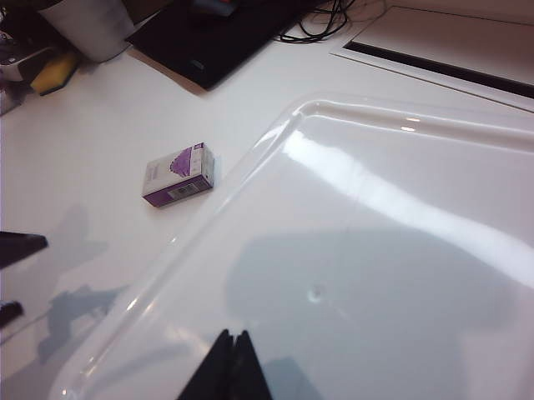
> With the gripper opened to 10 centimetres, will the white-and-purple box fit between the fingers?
yes
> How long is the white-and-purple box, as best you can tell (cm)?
8.2
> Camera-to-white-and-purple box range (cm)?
40.4
